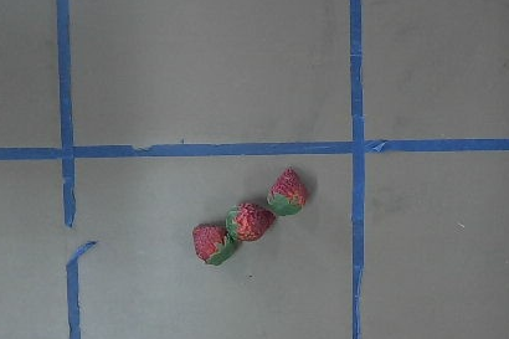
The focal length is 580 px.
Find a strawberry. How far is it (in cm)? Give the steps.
Position in the image: (287, 195)
Endpoints: (273, 209), (301, 181)
Size in the image = sqrt((301 - 273)^2 + (209 - 181)^2) = 40 px
True size ≈ 3.2 cm
Depth = focal length * true size / size in the image = 580 * 3.2 / 40 = 46.4 cm
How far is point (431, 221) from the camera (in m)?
0.490
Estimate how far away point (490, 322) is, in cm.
49.7
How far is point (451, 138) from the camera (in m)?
0.485
